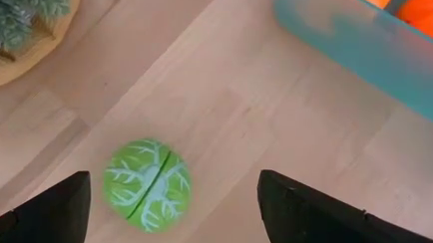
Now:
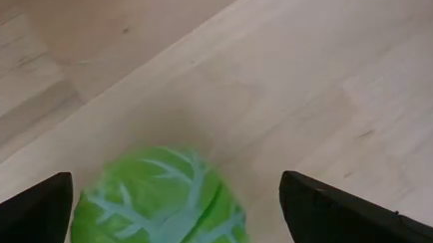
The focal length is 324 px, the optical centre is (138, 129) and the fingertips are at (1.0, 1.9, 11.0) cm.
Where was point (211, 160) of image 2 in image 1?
[166, 142]
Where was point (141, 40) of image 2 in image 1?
[115, 87]
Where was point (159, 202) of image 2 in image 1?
[140, 163]
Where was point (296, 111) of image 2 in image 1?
[208, 107]
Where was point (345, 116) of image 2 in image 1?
[234, 103]
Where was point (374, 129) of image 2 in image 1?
[251, 106]
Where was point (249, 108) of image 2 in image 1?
[182, 110]
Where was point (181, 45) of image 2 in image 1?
[137, 85]
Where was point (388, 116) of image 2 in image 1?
[257, 98]
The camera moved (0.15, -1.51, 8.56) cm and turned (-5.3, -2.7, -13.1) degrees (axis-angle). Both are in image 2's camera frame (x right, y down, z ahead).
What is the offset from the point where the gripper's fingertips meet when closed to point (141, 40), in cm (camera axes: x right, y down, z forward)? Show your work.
Match in image 1: (115, 87)
Lens distortion: small, but there's too little parallax to triangulate reliably
Estimated depth ≈ 11.4 cm
Right of the camera = (x − centre x) × depth / focal length = (141 − 138) × 11.4 / 324 = 0.1 cm
Down from the camera = (y − centre y) × depth / focal length = (40 − 129) × 11.4 / 324 = -3.1 cm
Offset = (right, down, depth) − fingertips = (0.1, -3.1, 11.4) − (1.0, 1.9, 11.0) = (-0.9, -5.0, 0.4) cm
Would the fingertips close on that exact spot? no
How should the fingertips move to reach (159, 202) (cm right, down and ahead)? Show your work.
Match in image 1: (140, 163)
Lens distortion: small
With the camera's turn undone = (140, 163) rotated by (5.3, 2.7, 13.1) degrees = (151, 134)
Parallax in y = 134 − 202 = -68 px
Pixels from centre = 134 − 129 = 5 px
Depth = (focal length × move down − pixels from centre × move ahead) / parallax = (324 × (-1.51) − 5 × 8.56) / (-68) = (-489.24 − 42.8) / (-68) = -532.04 / (-68) = 7.8 cm
Right of the camera = (x − centre x) × depth / focal length = (159 − 138) × 7.8 / 324 = 0.5 cm
Down from the camera = (y − centre y) × depth / focal length = (202 − 129) × 7.8 / 324 = 1.8 cm
Offset = (right, down, depth) − fingertips = (0.5, 1.8, 7.8) − (1.0, 1.9, 11.0) = (-0.5, -0.1, -3.2) cm
Would the fingertips close on that exact spot? maybe
